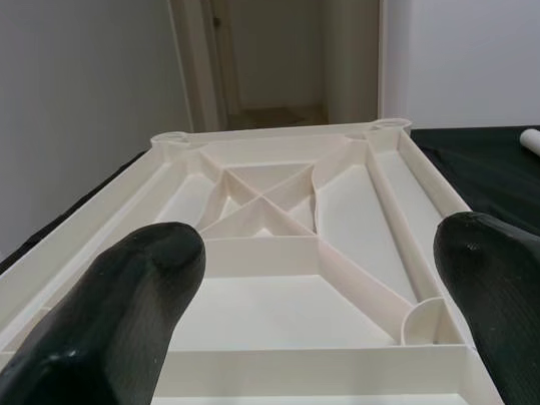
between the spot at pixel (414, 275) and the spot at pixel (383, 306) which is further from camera the spot at pixel (414, 275)
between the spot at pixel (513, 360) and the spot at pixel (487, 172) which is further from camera the spot at pixel (487, 172)
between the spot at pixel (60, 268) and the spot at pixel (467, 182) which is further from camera the spot at pixel (467, 182)
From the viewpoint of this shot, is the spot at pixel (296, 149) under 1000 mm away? yes
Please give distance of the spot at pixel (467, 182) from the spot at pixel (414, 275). approximately 196 mm
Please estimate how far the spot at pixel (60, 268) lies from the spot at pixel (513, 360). approximately 282 mm
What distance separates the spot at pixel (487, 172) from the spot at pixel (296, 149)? approximately 213 mm
